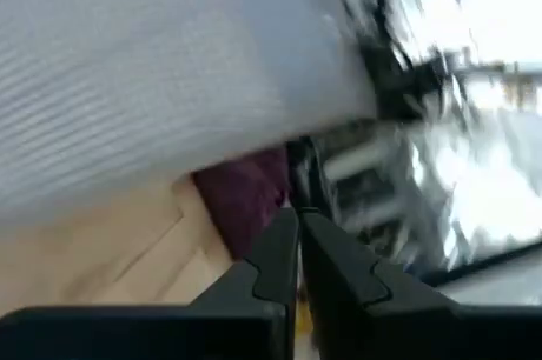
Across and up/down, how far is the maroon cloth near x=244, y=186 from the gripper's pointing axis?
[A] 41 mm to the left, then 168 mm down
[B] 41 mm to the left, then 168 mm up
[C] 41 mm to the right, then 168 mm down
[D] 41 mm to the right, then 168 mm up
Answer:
A
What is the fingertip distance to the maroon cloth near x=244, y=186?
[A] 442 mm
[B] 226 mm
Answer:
A
